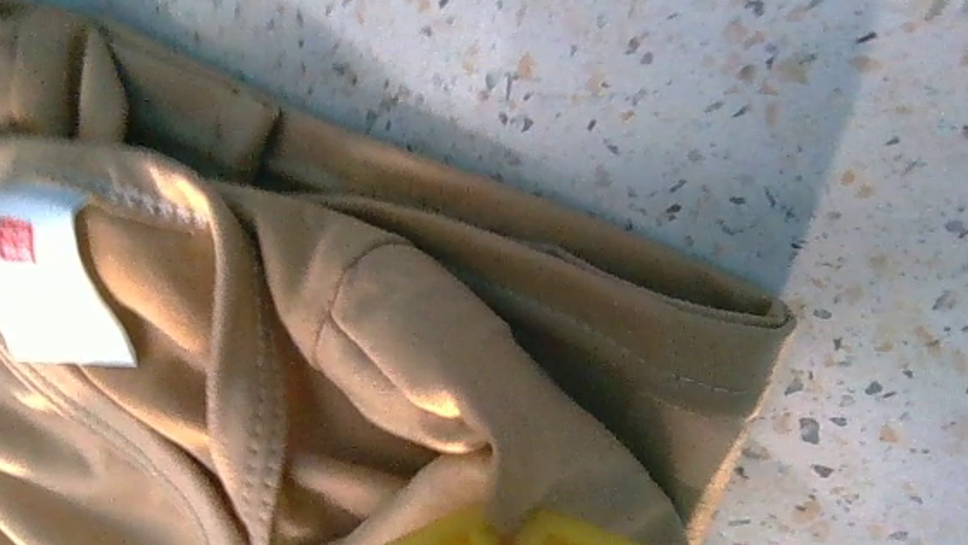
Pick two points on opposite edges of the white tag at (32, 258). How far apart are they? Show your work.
Physical size ≈ 3.5 cm
Edges: (11, 187), (64, 362)
Apparent size = √((64 − 11)² + (362 − 187)²) = 183 px
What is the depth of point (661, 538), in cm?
10.2
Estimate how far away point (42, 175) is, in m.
0.120
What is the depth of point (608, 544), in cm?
7.7
